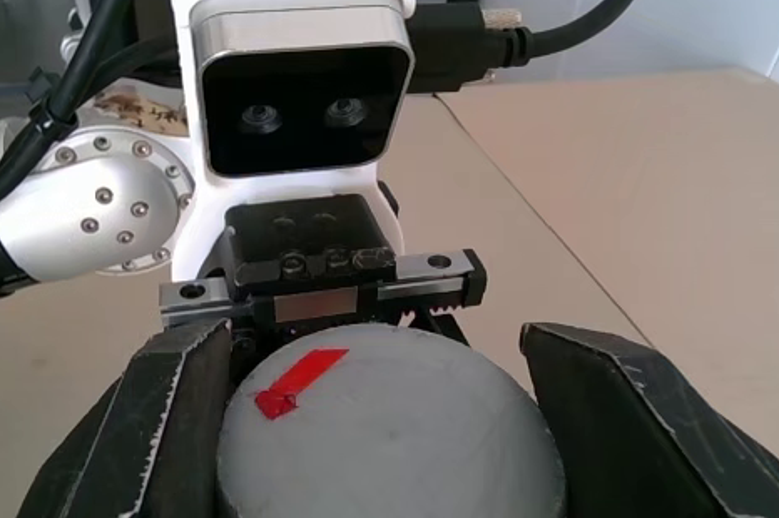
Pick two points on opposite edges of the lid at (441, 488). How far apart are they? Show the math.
True size ≈ 4.4 cm
Edges: (220, 502), (563, 481)
Apparent size = sqrt((563 - 220)^2 + (502 - 481)^2) = 344 px
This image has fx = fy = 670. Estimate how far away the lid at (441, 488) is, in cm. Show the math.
Distance from the camera = focal length * true size / apparent size = 670 * 4.4 / 344 = 8.6 cm
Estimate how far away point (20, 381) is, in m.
0.357
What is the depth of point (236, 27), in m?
0.119
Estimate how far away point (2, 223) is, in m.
0.214
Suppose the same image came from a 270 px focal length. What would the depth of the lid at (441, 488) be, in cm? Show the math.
Distance from the camera = focal length * true size / apparent size = 270 * 4.4 / 344 = 3.5 cm
